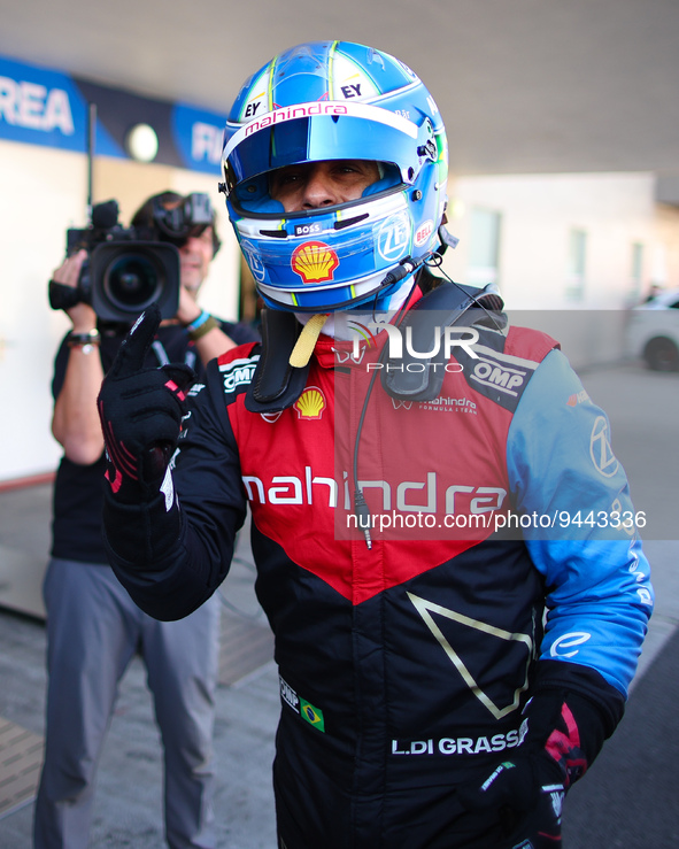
1. Estimate depth: the camera lens. Reply in plain English.
1.97 m, roughly.
2. Guess how far the video camera is from the lens. Reply in plain English.
That's 1.98 m.
3. depth from camera for the blue and white helmet
Reply in plain English.
1.30 m.
4. Can you estimate how far the black racing glove near (140,414) is from the video camera near (132,260)? Reply in plain English.
Roughly 0.85 m.
5. The blue and white helmet near (334,129) and the camera lens near (132,282): distance? Reply in plain English.
Looks like 0.75 m.
